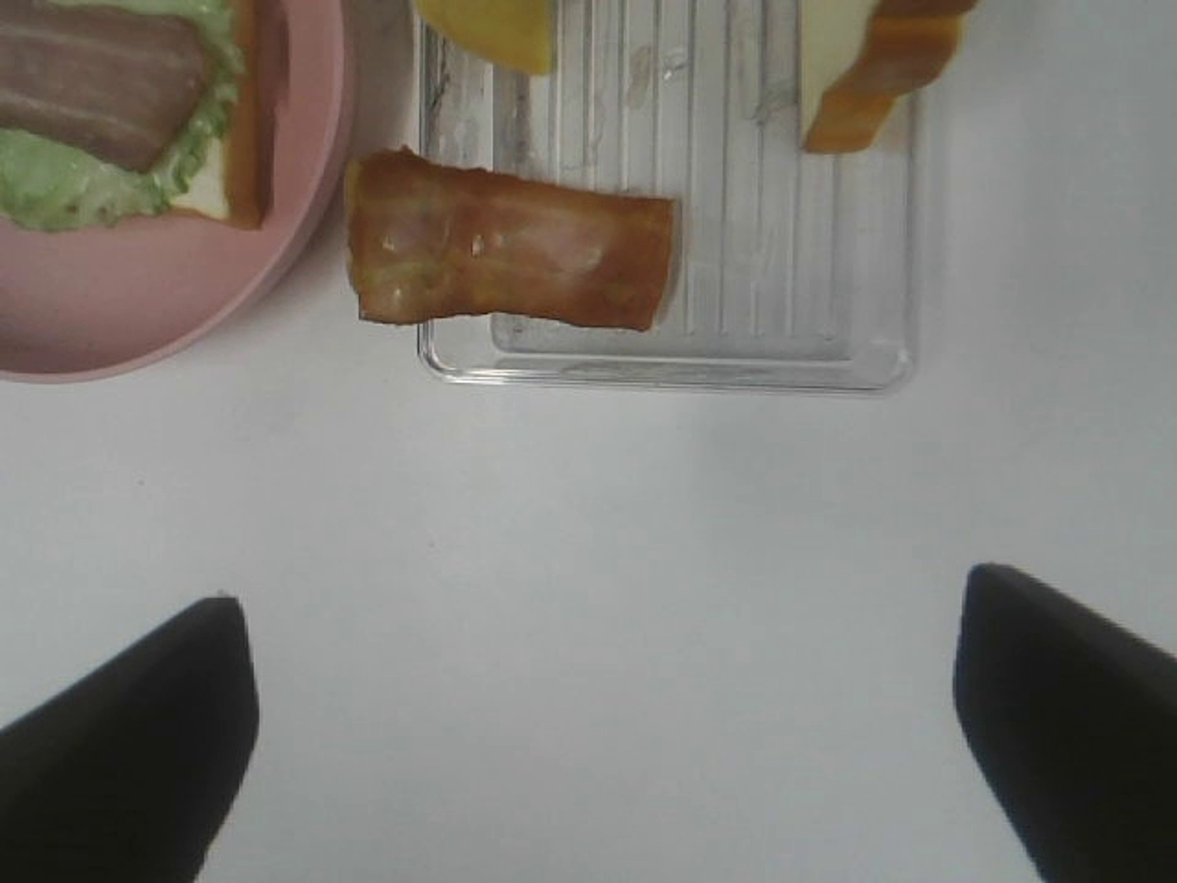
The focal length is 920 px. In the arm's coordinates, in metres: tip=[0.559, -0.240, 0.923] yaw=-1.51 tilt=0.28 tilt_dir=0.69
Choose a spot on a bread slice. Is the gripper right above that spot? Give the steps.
Bread slice: at (868, 50)
Going straight down, the gripper lands at: (669, 431)
Offset right in the picture ≈ 0.045 m
Offset up in the picture ≈ 0.096 m
Picture right, in the arm's axes = (cos(yaw), sin(yaw)) = (cos(-1.51), sin(-1.51)) = (0.061, -0.998)
Picture up, in the arm's axes = (-sin(yaw), cos(yaw)) = (0.998, 0.061)
Move = offset right × picture right + offset up × picture up = 0.045 × (0.061, -0.998) + 0.096 × (0.998, 0.061) = (0.099, -0.039) m
New position = tip + move = (0.559, -0.240) + (0.099, -0.039) = (0.658, -0.279) m
Length of the move = √(0.099² + (-0.039)²) = 0.106 m
Lined up (within 0.02 m)? 0.106 ≥ 0.02, so no
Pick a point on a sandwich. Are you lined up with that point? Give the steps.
Sandwich: at (129, 96)
Going straight down, the gripper lands at: (669, 431)
Offset right in the picture ≈ -0.168 m
Offset up in the picture ≈ 0.102 m
Picture right, in the arm's axes = (cos(yaw), sin(yaw)) = (cos(-1.51), sin(-1.51)) = (0.061, -0.998)
Picture up, in the arm's axes = (-sin(yaw), cos(yaw)) = (0.998, 0.061)
Move = offset right × picture right + offset up × picture up = -0.168 × (0.061, -0.998) + 0.102 × (0.998, 0.061) = (0.092, 0.174) m
New position = tip + move = (0.559, -0.240) + (0.092, 0.174) = (0.651, -0.066) m
Length of the move = √(0.092² + 0.174²) = 0.197 m
Lined up (within 0.02 m)? 0.197 ≥ 0.02, so no
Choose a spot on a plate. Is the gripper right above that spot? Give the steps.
Plate: at (96, 302)
Going straight down, the gripper lands at: (669, 431)
Offset right in the picture ≈ -0.196 m
Offset up in the picture ≈ 0.038 m
Picture right, in the arm's axes = (cos(yaw), sin(yaw)) = (cos(-1.51), sin(-1.51)) = (0.061, -0.998)
Picture up, in the arm's axes = (-sin(yaw), cos(yaw)) = (0.998, 0.061)
Move = offset right × picture right + offset up × picture up = -0.196 × (0.061, -0.998) + 0.038 × (0.998, 0.061) = (0.026, 0.198) m
New position = tip + move = (0.559, -0.240) + (0.026, 0.198) = (0.585, -0.042) m
Length of the move = √(0.026² + 0.198²) = 0.200 m
Lined up (within 0.02 m)? 0.200 ≥ 0.02, so no
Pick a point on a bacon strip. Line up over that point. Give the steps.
Bacon strip: at (447, 240)
Going straight down, the gripper lands at: (669, 431)
Offset right in the picture ≈ -0.060 m
Offset up in the picture ≈ 0.058 m
Picture right, in the arm's axes = (cos(yaw), sin(yaw)) = (cos(-1.51), sin(-1.51)) = (0.061, -0.998)
Picture up, in the arm's axes = (-sin(yaw), cos(yaw)) = (0.998, 0.061)
Move = offset right × picture right + offset up × picture up = -0.060 × (0.061, -0.998) + 0.058 × (0.998, 0.061) = (0.054, 0.063) m
New position = tip + move = (0.559, -0.240) + (0.054, 0.063) = (0.613, -0.177) m
Length of the move = √(0.054² + 0.063²) = 0.083 m
Lined up before the move (within 0.02 m)? 0.083 ≥ 0.02, so no
